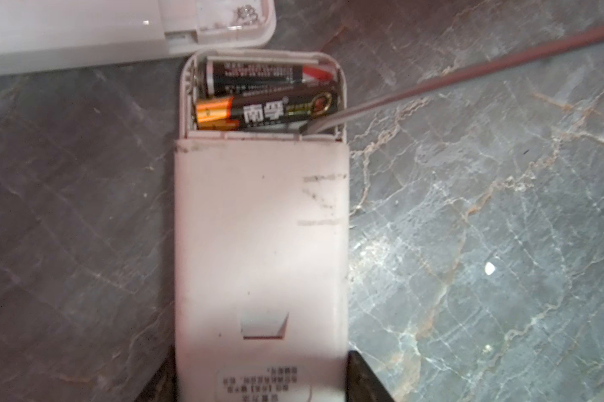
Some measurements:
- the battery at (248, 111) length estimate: 0.05 meters
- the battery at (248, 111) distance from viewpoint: 0.09 meters
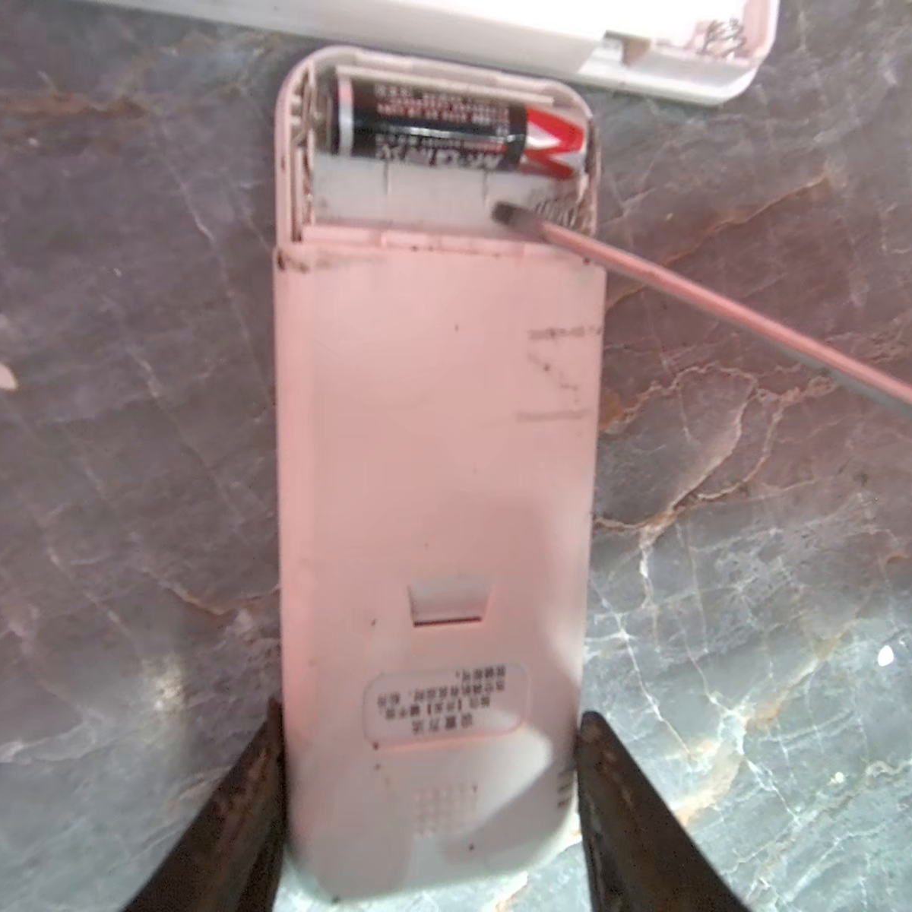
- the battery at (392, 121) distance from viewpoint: 0.08 meters
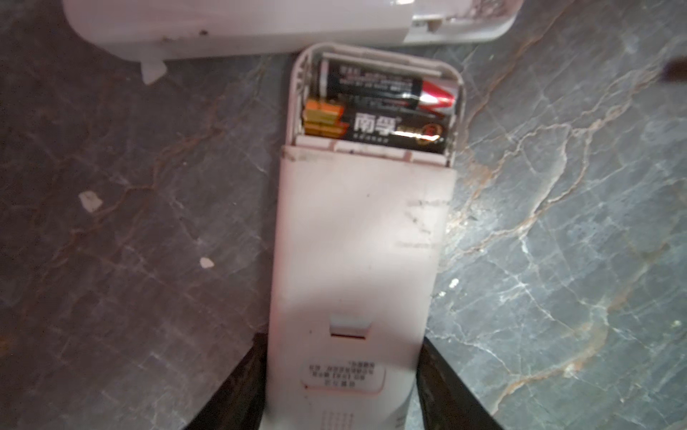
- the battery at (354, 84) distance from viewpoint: 0.07 meters
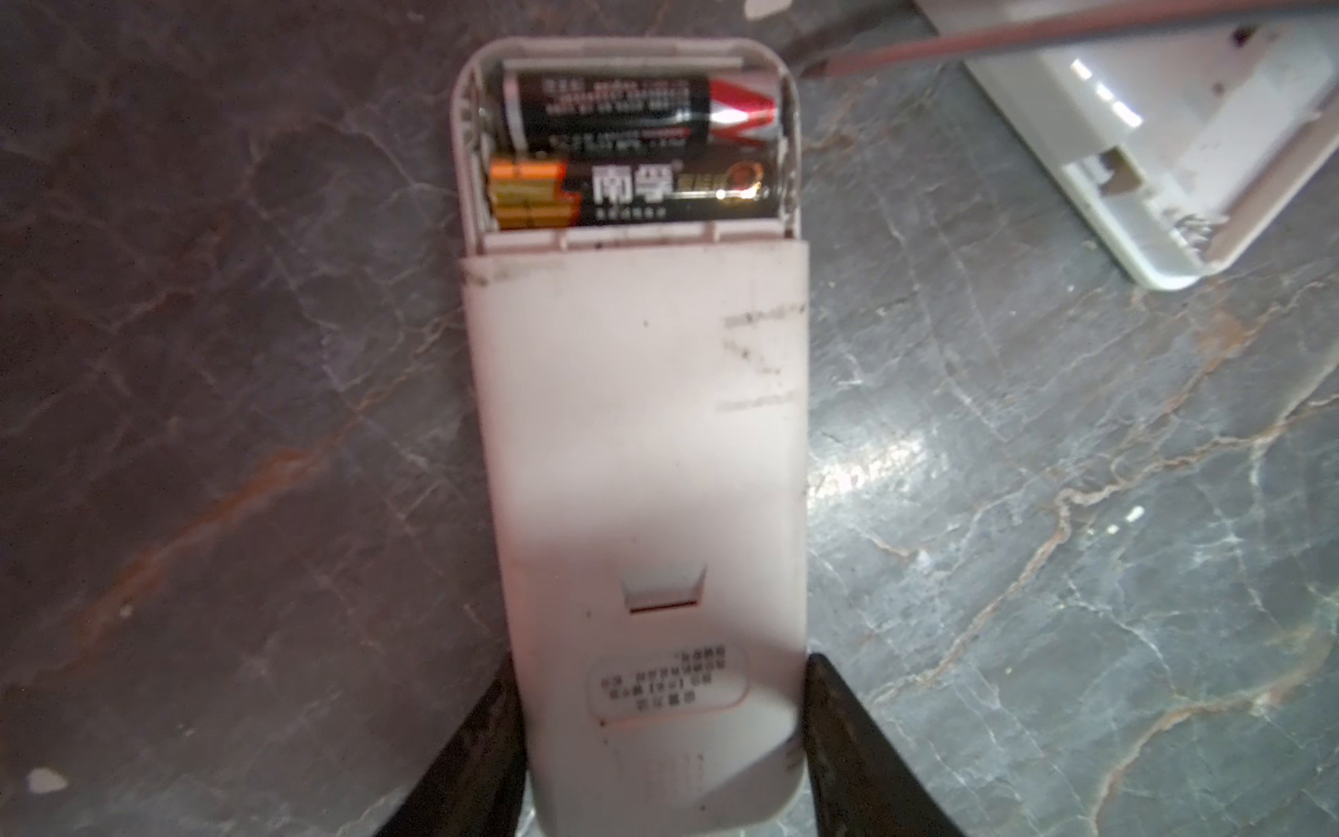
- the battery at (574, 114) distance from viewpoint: 0.07 meters
